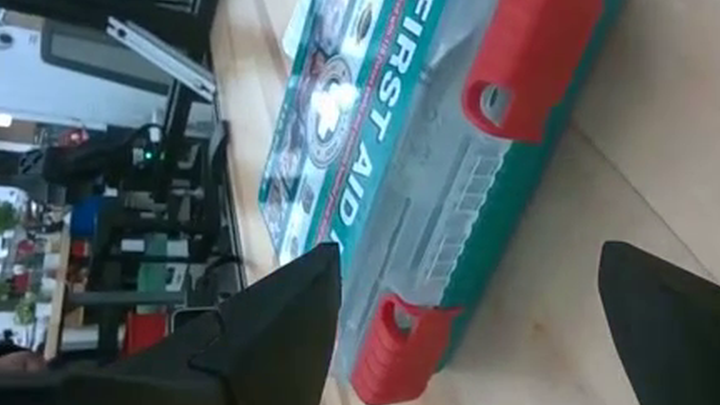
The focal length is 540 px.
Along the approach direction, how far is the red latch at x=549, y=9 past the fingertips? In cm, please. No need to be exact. Roughly 2 centimeters.
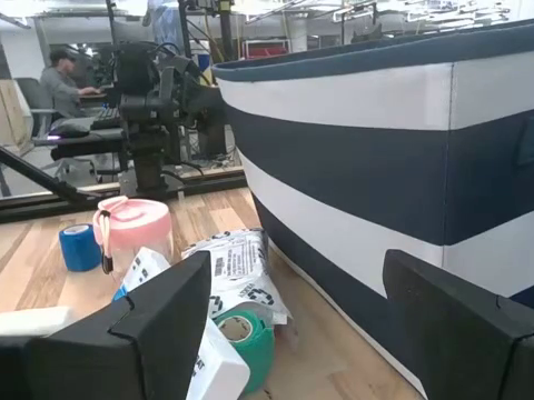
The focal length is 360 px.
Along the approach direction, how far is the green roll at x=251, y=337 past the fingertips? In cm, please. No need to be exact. Roughly 13 centimeters.
